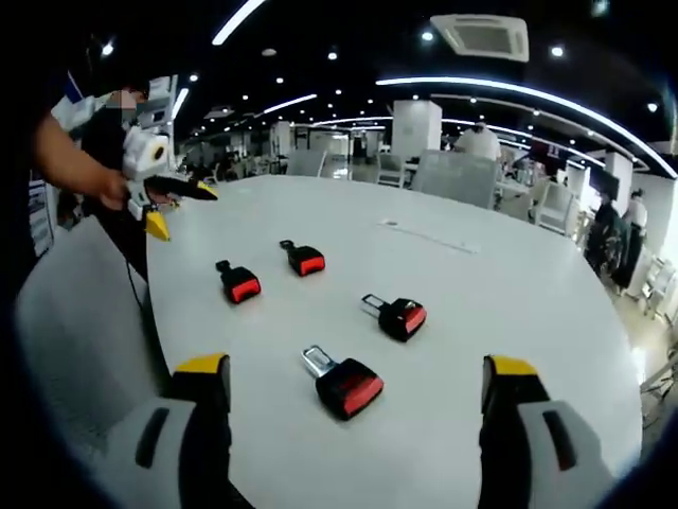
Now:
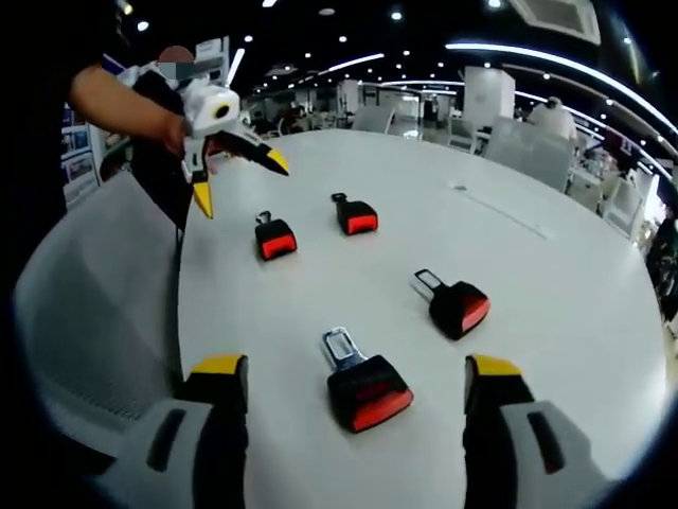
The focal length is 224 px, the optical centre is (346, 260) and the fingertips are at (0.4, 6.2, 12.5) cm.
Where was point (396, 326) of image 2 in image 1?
[355, 338]
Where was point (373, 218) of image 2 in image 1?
[321, 260]
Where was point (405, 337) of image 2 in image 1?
[364, 346]
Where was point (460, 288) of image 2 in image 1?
[399, 304]
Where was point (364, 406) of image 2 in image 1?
[349, 392]
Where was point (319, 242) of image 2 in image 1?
[277, 284]
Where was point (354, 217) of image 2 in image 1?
[305, 261]
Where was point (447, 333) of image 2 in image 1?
[396, 337]
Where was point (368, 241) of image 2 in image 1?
[318, 279]
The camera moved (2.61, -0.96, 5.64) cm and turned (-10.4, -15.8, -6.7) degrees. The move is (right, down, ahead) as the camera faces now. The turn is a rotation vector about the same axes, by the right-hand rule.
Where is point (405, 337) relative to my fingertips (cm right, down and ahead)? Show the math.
Match in image 1: (364, 346)
Lens distortion: small
With the camera's turn undone = (364, 346) rotated by (10.4, 15.8, 6.7) degrees = (418, 310)
Parallax in y = 310 - 337 = -27 px
Pixels from centre = 310 - 260 = 50 px
Depth = (focal length × move down - pixels from centre × move ahead) / parallax = (224 × (-0.96) - 50 × 5.64) / (-27) = (-215.04 - 282) / (-27) = -497.04 / (-27) = 18.4 cm
Right of the camera ≈ 5.1 cm
Down from the camera ≈ 6.8 cm
Offset = (right, down, depth) - fingertips = (5.1, 6.8, 18.4) - (0.4, 6.2, 12.5) = (4.7, 0.6, 5.9) cm
Would closing now pinch that exact spot? no
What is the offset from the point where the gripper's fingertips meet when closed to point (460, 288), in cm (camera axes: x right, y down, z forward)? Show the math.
Match in image 1: (399, 304)
Lens distortion: too large to triangulate
Depth ≈ 19.0 cm
Right of the camera ≈ 10.6 cm
Down from the camera ≈ 2.7 cm
Offset = (right, down, depth) - fingertips = (10.6, 2.7, 19.0) - (0.4, 6.2, 12.5) = (10.2, -3.5, 6.5) cm
Would closing now pinch that exact spot? no
